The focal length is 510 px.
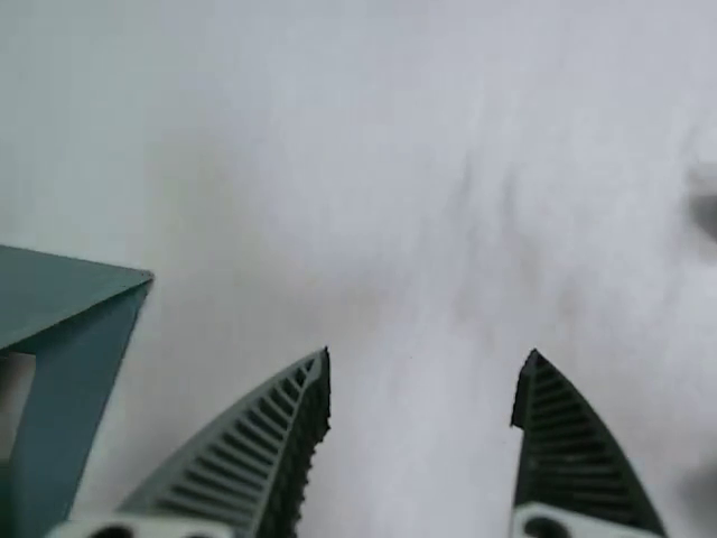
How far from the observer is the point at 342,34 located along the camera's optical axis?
0.741 feet

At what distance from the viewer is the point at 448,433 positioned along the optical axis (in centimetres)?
17.8

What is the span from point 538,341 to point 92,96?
0.219 metres

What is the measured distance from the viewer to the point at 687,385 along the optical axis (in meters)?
0.171

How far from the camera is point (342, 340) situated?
0.627 feet

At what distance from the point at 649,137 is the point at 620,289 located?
0.200ft

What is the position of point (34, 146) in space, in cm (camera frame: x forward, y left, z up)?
(23.4, 14.3, 5.3)

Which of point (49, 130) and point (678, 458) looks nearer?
point (678, 458)

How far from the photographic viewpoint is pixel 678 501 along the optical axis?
0.164 m

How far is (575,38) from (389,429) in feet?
0.563

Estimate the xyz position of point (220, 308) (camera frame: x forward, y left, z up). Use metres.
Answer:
(0.201, 0.050, -0.018)

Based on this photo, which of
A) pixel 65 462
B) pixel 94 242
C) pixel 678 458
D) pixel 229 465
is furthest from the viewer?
pixel 94 242

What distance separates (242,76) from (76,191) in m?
0.088

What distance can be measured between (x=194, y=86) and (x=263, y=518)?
199 millimetres

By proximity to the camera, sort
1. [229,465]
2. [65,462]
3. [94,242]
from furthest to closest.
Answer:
[94,242]
[65,462]
[229,465]

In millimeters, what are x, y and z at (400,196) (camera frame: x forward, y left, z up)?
(203, -21, 26)

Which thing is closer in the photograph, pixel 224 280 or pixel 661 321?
pixel 661 321

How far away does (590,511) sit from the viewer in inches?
3.03

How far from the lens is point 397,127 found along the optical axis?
0.211m

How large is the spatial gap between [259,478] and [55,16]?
0.858 ft

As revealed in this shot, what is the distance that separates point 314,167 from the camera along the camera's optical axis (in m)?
0.211

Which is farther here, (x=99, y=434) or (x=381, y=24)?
(x=381, y=24)

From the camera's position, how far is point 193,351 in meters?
0.198
